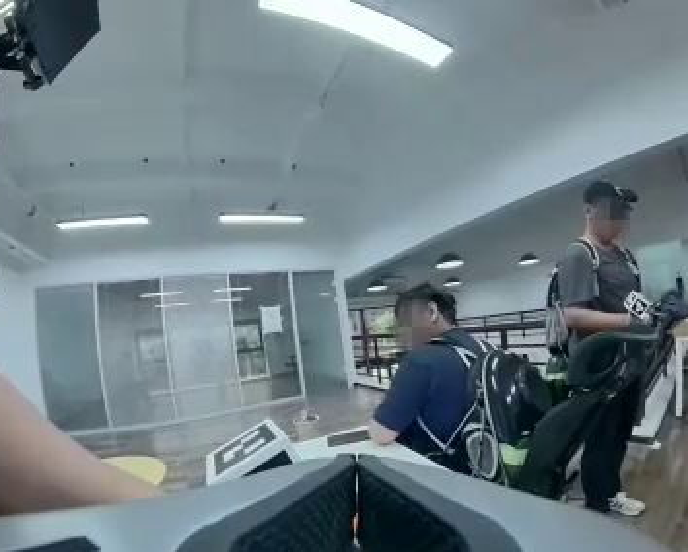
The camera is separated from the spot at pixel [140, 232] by 14.1 feet.
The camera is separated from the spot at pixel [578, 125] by 6.3 feet.
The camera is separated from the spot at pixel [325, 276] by 18.0 feet.
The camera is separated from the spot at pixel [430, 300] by 3.5 feet.
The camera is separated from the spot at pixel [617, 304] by 3.1 feet.
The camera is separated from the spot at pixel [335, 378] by 16.9 feet.
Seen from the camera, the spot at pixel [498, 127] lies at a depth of 8.6 feet.
